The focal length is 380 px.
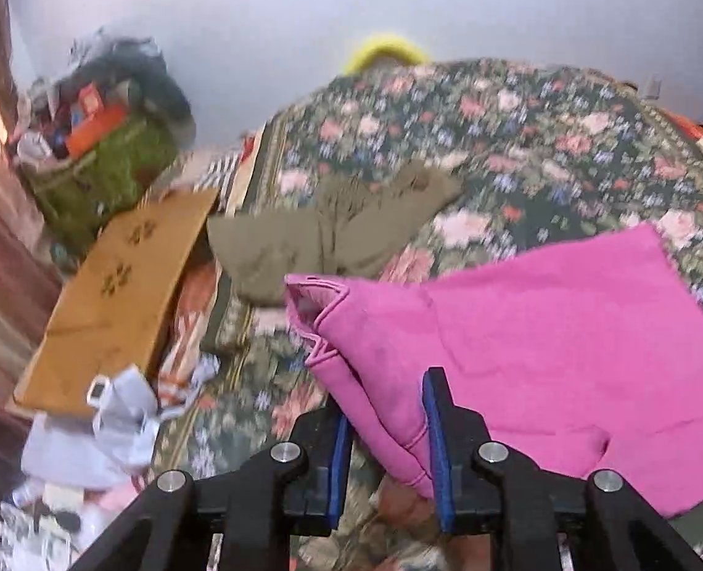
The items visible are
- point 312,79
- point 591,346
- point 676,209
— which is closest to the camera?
point 591,346

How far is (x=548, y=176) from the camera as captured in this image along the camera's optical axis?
39.6 centimetres

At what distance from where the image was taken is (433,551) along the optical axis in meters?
0.142

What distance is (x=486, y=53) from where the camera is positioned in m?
1.241

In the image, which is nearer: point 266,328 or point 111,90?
point 266,328

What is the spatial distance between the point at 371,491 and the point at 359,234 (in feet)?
1.135

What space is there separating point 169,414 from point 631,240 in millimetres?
575

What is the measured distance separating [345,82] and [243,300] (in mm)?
552

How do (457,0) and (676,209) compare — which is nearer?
(676,209)

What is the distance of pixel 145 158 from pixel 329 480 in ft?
5.286

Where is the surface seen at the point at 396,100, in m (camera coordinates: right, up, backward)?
(0.080, 0.351, -0.657)

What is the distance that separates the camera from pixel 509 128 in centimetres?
56.6

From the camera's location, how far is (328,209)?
514 millimetres

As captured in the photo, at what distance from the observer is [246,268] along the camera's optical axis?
1.490 feet

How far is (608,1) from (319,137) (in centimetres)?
145.3

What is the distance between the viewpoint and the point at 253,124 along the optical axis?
5.002 feet

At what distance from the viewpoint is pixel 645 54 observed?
3.536 feet

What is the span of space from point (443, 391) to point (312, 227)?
0.423 m

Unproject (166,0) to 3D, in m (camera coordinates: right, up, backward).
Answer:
(-0.799, 1.151, -1.083)

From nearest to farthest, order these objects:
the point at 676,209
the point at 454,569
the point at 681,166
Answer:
the point at 454,569 < the point at 676,209 < the point at 681,166

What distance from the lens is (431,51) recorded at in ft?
4.144

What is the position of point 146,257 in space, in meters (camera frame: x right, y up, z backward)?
(-0.383, 0.051, -0.631)

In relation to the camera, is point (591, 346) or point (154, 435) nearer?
point (591, 346)
